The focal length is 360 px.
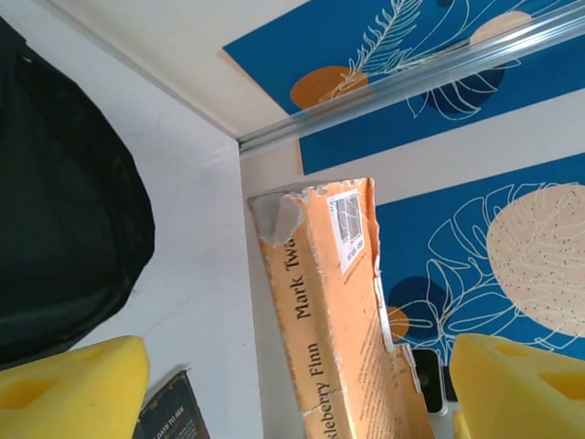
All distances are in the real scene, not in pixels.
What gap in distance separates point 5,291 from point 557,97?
0.81 m

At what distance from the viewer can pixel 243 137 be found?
2.888 ft

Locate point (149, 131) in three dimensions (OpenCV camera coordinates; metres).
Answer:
(-0.236, -0.144, 0.588)

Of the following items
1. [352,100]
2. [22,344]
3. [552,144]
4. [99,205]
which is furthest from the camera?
[352,100]

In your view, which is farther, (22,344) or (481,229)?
(481,229)

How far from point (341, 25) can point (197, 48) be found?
0.808 feet

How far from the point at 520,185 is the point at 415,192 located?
0.18 meters

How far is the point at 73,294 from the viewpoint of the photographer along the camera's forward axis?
0.961ft

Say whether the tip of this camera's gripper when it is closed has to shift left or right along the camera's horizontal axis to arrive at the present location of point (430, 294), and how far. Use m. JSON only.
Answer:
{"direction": "right", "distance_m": 0.247}

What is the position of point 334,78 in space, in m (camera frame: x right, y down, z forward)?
(0.083, -0.284, 0.724)

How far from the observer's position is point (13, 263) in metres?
0.29

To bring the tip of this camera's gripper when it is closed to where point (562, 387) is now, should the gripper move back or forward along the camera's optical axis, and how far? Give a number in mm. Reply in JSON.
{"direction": "back", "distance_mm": 22}

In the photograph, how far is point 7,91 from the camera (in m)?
0.31

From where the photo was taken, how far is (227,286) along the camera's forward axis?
0.67 m

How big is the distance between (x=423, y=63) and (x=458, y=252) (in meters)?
0.38

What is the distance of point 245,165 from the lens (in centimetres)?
89.4

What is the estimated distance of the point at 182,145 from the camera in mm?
658

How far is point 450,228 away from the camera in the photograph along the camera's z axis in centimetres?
65.8

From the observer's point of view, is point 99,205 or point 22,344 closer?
point 22,344

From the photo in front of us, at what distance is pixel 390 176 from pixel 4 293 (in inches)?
25.18

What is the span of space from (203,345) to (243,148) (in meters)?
0.49

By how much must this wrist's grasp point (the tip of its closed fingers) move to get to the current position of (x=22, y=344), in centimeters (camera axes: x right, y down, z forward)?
(-19.1, 5.3, 15.6)

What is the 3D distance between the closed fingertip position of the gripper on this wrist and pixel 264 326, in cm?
70.6

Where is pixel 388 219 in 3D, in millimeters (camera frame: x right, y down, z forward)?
(190, 2, 714)

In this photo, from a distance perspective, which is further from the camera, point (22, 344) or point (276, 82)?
point (276, 82)

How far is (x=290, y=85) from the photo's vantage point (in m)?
0.73

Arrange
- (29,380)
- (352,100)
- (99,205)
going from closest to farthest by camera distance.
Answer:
(29,380)
(99,205)
(352,100)
